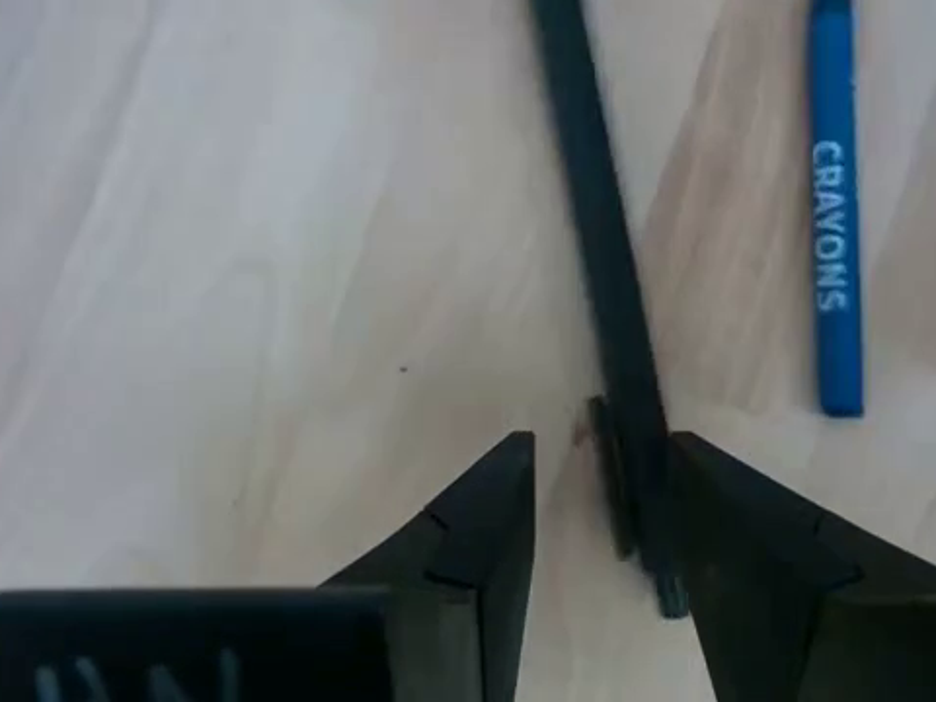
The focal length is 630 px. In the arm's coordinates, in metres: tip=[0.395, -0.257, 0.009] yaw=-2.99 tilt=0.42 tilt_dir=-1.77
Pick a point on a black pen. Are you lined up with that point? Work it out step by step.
Black pen: pixel (595, 254)
Spot straight below the gripper: (586, 461)
Offset right in the image: about 0.002 m
Offset up in the image: about 0.037 m
Image right, in the arm's axes = (cos(yaw), sin(yaw)) = (cos(-2.99), sin(-2.99)) = (-0.989, -0.151)
Image up, in the arm's axes = (-sin(yaw), cos(yaw)) = (0.151, -0.989)
Move = offset right * image right + offset up * image up = 0.002 * (-0.989, -0.151) + 0.037 * (0.151, -0.989) = (0.004, -0.037) m
New position = tip + move = (0.395, -0.257) + (0.004, -0.037) = (0.399, -0.294) m
Distance to move = sqrt(0.004^2 + (-0.037)^2) = 0.037 m
Lined up (within 0.02 m)? 0.037 >= 0.02, so no
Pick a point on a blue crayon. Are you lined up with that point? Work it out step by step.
Blue crayon: pixel (831, 215)
Spot straight below the gripper: (586, 461)
Offset right in the image: about 0.045 m
Offset up in the image: about 0.045 m
Image right, in the arm's axes = (cos(yaw), sin(yaw)) = (cos(-2.99), sin(-2.99)) = (-0.989, -0.151)
Image up, in the arm's axes = (-sin(yaw), cos(yaw)) = (0.151, -0.989)
Move = offset right * image right + offset up * image up = 0.045 * (-0.989, -0.151) + 0.045 * (0.151, -0.989) = (-0.038, -0.051) m
New position = tip + move = (0.395, -0.257) + (-0.038, -0.051) = (0.357, -0.308) m
Distance to move = sqrt((-0.038)^2 + (-0.051)^2) = 0.064 m
Lined up (within 0.02 m)? 0.064 >= 0.02, so no
